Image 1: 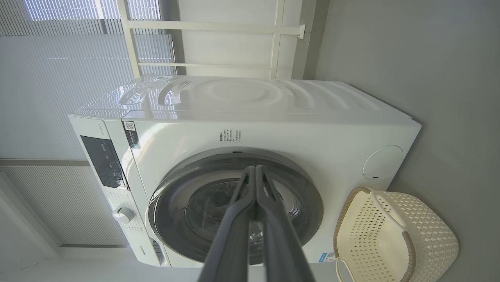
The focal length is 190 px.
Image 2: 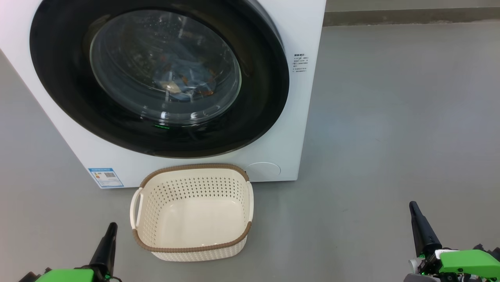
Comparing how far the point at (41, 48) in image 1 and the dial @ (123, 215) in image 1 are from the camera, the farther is the point at (41, 48) in image 1.
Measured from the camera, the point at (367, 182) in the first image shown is 51.7 cm away.
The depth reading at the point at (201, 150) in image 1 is 42.1 cm.
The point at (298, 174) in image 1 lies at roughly 42.2 cm from the camera.
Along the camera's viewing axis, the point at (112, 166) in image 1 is 42.7 cm out.
